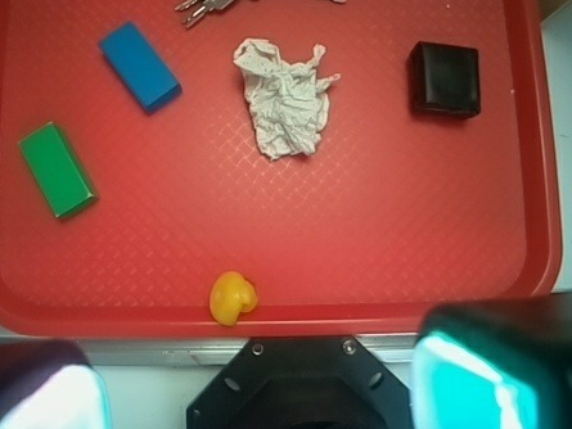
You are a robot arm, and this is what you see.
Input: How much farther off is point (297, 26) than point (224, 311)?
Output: 4.2 cm
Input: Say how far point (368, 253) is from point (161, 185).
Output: 14.8 cm
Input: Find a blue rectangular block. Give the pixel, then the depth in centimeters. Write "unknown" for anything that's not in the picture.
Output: (142, 67), 27.8 cm
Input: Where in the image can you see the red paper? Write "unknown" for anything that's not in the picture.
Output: unknown
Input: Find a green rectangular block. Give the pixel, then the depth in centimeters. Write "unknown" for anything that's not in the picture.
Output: (55, 171), 27.3 cm
